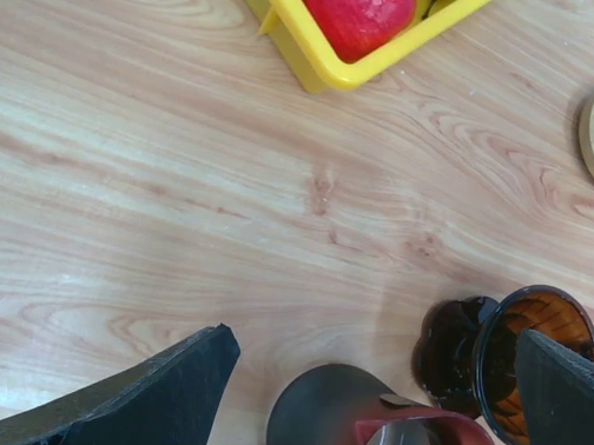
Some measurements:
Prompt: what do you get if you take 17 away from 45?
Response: 45 minus 17 is 28.

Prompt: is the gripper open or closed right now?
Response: it's open

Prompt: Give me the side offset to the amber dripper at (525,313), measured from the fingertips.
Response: 4.1 in right

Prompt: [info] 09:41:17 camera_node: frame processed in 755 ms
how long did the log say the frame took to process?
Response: the log says it took 755 ms.

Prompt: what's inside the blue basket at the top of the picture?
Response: the basket is actually yellow, and there's a red, rounded object in it.

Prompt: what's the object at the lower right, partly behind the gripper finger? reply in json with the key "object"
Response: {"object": "amber coffee dripper"}

